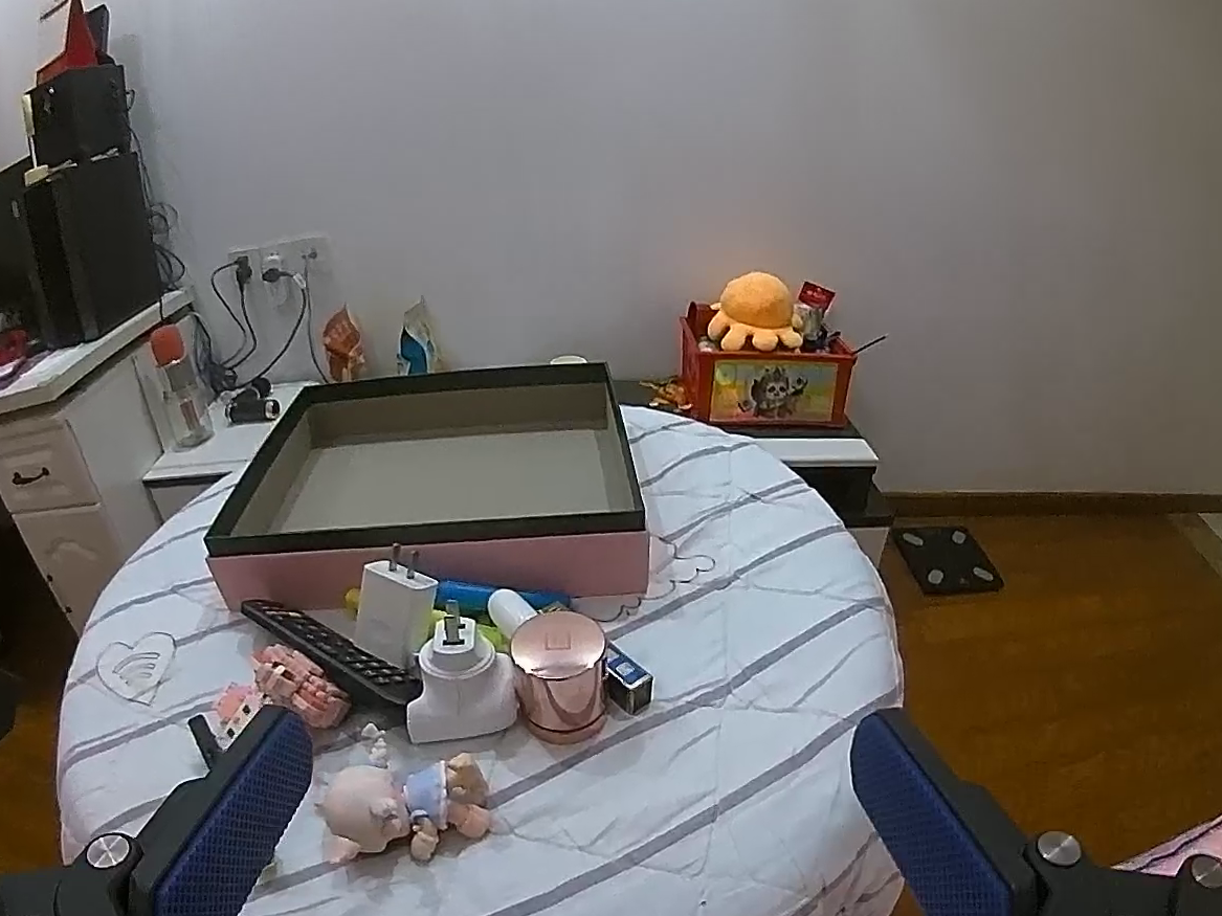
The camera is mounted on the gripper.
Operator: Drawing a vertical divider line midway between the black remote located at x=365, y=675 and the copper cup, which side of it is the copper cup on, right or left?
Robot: Right.
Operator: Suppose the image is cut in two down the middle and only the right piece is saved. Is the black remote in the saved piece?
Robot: No.
